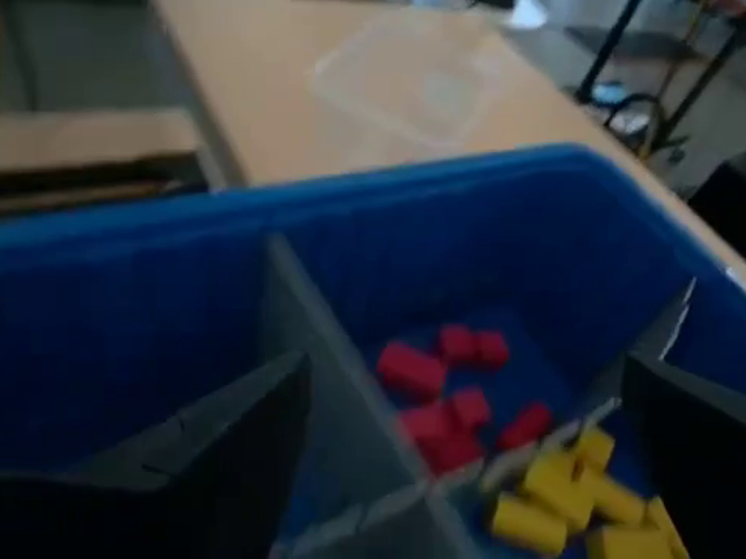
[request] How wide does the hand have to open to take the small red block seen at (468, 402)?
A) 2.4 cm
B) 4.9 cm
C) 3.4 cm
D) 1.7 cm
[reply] C
